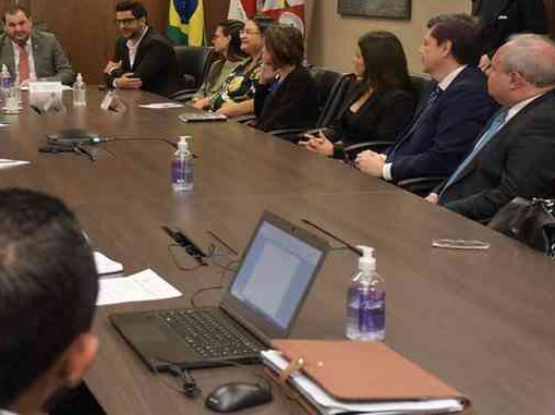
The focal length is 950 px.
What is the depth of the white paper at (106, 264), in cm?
222.9
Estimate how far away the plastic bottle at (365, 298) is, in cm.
182.5
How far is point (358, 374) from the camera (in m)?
1.546
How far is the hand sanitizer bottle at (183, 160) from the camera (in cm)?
313.9
